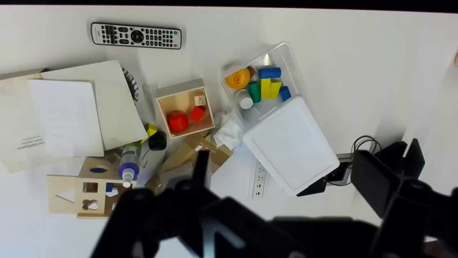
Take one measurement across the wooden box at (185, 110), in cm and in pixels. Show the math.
True span ~ 14.2 cm
Endpoints: (178, 84), (191, 133)
Span in pixels = sqrt((191 - 178)**2 + (133 - 84)**2) = 51 px
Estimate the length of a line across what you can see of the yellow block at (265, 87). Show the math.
True span ~ 5.6 cm
Endpoints: (265, 78), (265, 97)
Span in pixels = 97 - 78 = 19 px
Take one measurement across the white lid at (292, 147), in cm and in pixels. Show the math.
True span ~ 18.6 cm
Endpoints: (264, 166), (319, 129)
Span in pixels = sqrt((319 - 264)**2 + (166 - 129)**2) = 66 px
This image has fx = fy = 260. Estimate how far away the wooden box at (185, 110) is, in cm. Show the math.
Distance from the camera = focal length * true span / span in pixels = 260 * 14.2 / 51 = 72.4 cm
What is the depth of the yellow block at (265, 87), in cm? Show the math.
Distance from the camera = focal length * true span / span in pixels = 260 * 5.6 / 19 = 76.6 cm
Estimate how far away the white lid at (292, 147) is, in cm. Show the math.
Distance from the camera = focal length * true span / span in pixels = 260 * 18.6 / 66 = 73.3 cm
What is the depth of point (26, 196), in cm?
77.7
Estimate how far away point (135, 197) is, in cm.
10.4
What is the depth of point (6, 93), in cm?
58.8
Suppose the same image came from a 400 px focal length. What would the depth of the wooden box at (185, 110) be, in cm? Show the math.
Distance from the camera = focal length * true span / span in pixels = 400 * 14.2 / 51 = 111.4 cm
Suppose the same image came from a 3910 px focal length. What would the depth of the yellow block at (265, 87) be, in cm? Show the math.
Distance from the camera = focal length * true span / span in pixels = 3910 * 5.6 / 19 = 1152.4 cm
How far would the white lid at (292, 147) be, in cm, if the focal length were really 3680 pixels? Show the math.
Distance from the camera = focal length * true span / span in pixels = 3680 * 18.6 / 66 = 1037.1 cm
